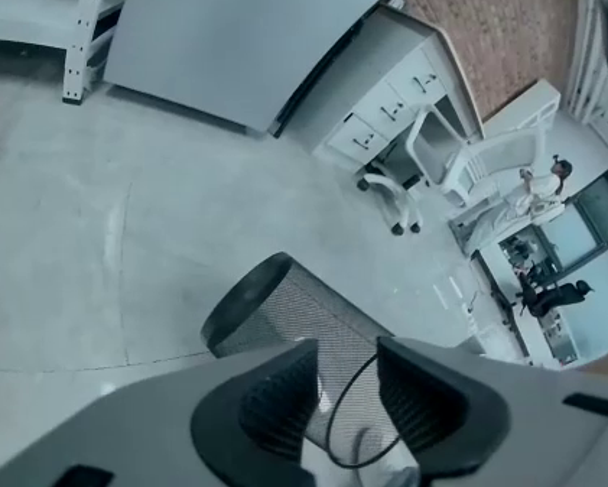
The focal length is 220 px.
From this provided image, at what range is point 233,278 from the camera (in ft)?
1.49

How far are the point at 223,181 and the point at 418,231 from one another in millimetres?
1162

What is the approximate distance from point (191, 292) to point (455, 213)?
2.55 m

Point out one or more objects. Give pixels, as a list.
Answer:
- basket (276, 309)

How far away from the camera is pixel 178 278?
38.8 cm

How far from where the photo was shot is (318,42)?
0.47 m

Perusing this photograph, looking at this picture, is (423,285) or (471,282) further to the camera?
(471,282)

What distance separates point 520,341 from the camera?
187.7 cm

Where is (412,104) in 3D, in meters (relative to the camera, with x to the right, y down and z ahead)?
(0.457, -0.625, 0.782)

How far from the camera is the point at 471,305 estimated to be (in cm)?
131.2

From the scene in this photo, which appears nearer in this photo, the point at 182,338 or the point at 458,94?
the point at 182,338

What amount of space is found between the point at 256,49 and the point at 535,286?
3.85 meters

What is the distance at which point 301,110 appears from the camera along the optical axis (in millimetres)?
1065

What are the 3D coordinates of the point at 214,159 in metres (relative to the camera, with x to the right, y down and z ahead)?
(-0.261, -0.235, 0.596)

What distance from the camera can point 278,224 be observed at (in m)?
0.61

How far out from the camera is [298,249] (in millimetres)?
608

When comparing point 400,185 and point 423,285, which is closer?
point 423,285

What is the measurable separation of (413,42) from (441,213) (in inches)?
78.22
